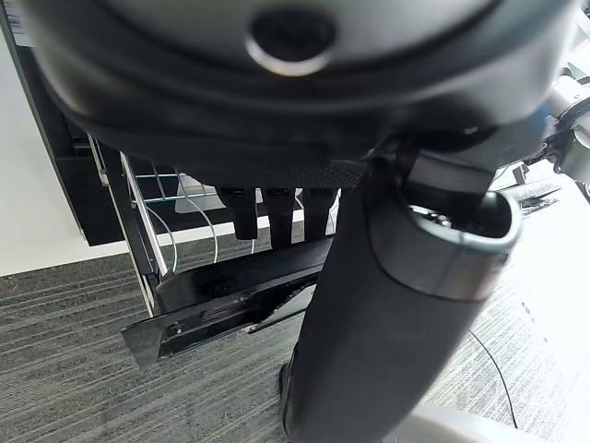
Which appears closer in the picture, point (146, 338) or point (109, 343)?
point (146, 338)

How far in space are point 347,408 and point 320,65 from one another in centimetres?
9.4

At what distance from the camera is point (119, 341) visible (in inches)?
23.10

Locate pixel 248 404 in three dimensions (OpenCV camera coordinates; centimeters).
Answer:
(-13.7, 39.6, 65.1)

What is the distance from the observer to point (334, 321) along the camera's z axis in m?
0.08

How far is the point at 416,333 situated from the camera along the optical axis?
2.76 inches

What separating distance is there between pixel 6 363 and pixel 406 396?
2.428ft

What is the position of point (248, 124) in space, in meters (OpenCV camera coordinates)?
(-0.011, -0.021, 0.054)

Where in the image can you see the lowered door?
(231,304)

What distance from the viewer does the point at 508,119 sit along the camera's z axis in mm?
54

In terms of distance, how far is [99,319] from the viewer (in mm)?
584

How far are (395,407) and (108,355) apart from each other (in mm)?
678

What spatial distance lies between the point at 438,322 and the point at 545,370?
1.59m

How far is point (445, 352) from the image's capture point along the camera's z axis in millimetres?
72

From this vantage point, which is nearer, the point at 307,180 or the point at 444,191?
the point at 444,191

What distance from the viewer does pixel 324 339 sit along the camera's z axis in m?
0.08

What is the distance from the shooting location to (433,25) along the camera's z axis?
0.139 ft

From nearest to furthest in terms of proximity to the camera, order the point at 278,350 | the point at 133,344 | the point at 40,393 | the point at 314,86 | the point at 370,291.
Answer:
1. the point at 314,86
2. the point at 370,291
3. the point at 133,344
4. the point at 40,393
5. the point at 278,350
